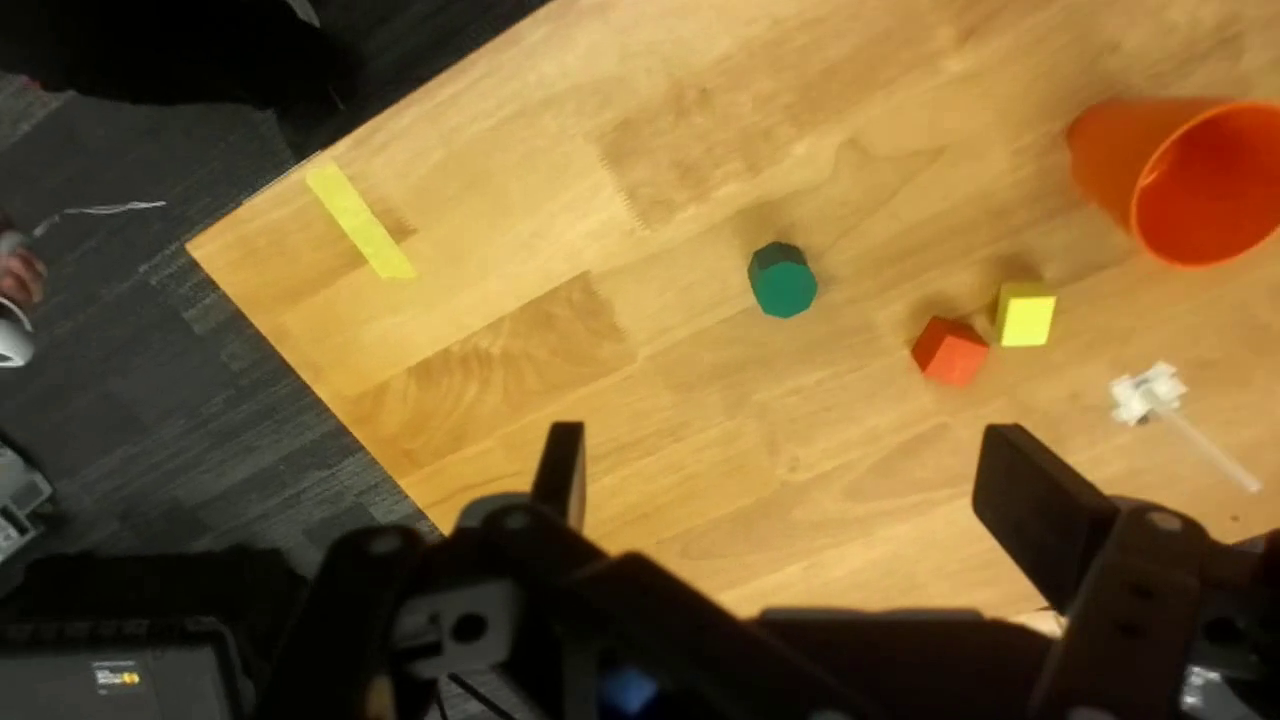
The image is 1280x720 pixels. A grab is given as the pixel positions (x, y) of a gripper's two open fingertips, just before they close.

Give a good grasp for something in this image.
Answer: [[737, 288], [823, 256]]

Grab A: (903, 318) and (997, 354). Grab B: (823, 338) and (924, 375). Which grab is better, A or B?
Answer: A

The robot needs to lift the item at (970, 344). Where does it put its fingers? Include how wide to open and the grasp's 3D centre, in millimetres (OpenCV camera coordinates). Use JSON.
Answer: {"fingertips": [[926, 391], [968, 295]], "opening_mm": 76, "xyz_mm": [208, -13, 503]}

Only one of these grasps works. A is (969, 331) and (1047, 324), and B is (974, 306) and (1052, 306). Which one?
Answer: B

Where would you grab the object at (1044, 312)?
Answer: [[960, 287], [1069, 320]]

